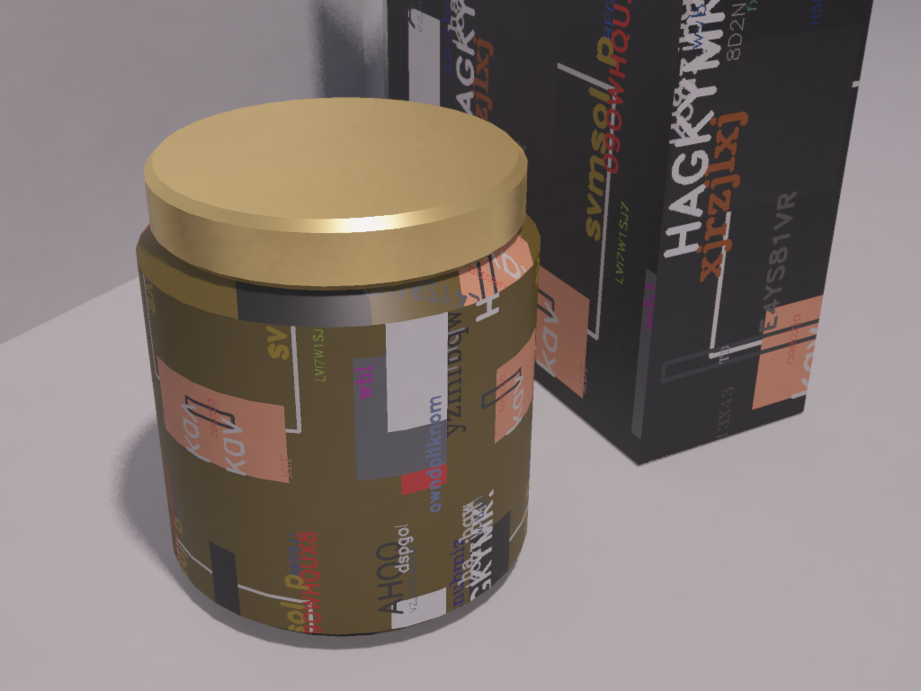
(1) Give the depth of the surface at column 110, row 8 relative to the camera. Answer in inches. Round it.
Solution: 16 inches
(2) Need the closer of the surface at column 853, row 162 and the surface at column 415, row 444 to the camera.
Solution: The surface at column 415, row 444
(3) From the camera's point of view, which is nearer: the jar at column 342, row 358 or the surface at column 792, row 392?
Solution: The jar at column 342, row 358
(4) Determine whether the surface at column 258, row 544 is located at a distance greater than 7.9 inches from the camera. Yes or no?
Solution: Yes
(5) From the camera's point of view, is the surface at column 728, row 118 or the surface at column 183, row 166 farther away?
Solution: The surface at column 728, row 118
(6) Work out how far the surface at column 853, row 162 is from the jar at column 342, row 358. Answer in inches. Round it.
Solution: 16 inches
